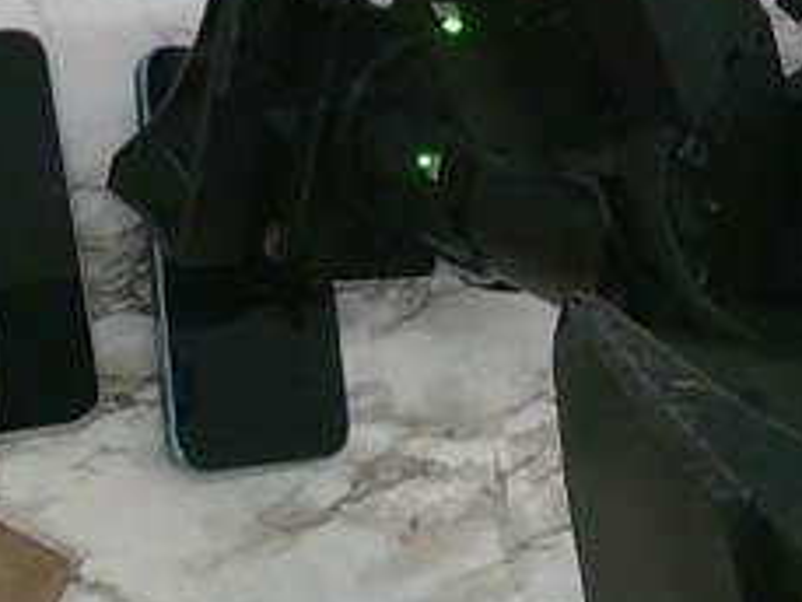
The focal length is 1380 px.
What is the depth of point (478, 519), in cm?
49.6
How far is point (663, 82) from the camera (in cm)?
28.3
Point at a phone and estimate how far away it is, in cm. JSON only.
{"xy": [250, 355], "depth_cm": 48.5}
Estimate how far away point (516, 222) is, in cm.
34.0
